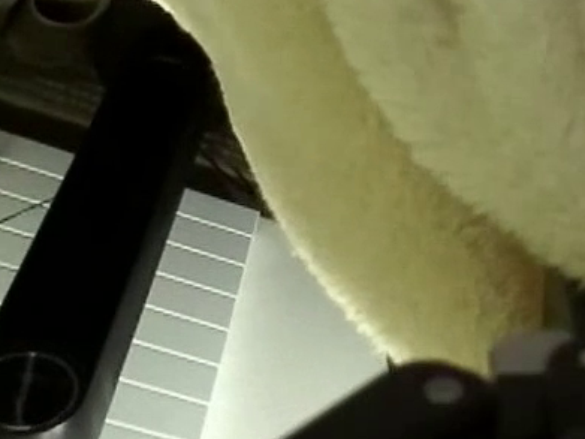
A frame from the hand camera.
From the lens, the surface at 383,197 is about 16.5 cm away.
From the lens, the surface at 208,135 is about 173.9 cm away.
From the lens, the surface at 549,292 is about 15.3 cm away.
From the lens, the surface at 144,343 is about 162.2 cm away.
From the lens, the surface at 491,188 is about 15.7 cm away.
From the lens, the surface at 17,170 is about 178.7 cm away.
